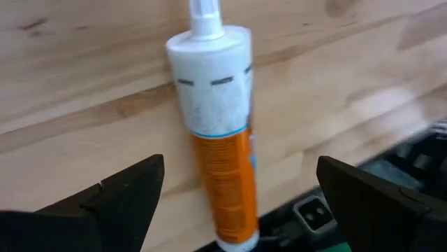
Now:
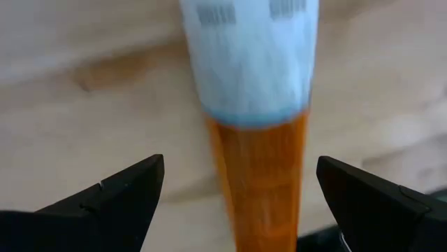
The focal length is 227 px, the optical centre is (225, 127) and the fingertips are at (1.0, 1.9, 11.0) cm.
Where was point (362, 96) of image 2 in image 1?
[301, 107]
